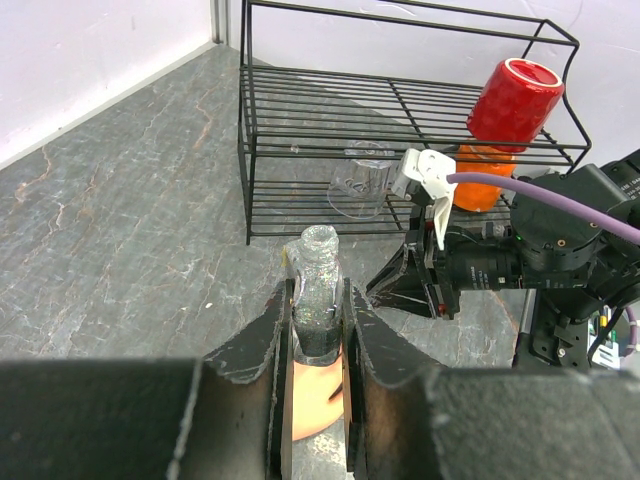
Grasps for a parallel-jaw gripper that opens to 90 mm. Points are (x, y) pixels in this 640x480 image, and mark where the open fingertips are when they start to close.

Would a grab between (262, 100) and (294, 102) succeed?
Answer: No

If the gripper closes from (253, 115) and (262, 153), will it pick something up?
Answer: No

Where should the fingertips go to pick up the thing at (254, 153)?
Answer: [[238, 126], [283, 129]]

